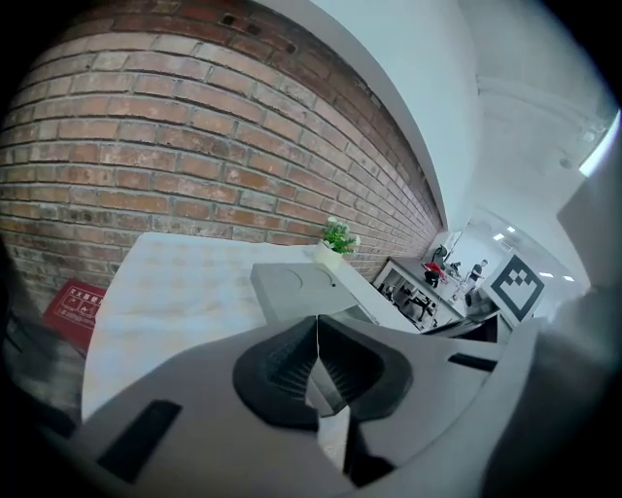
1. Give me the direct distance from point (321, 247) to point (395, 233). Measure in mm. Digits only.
826
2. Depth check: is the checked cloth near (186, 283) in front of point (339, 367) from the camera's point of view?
no
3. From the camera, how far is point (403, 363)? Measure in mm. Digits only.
48
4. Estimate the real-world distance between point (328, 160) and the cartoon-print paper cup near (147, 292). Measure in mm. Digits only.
not in the image
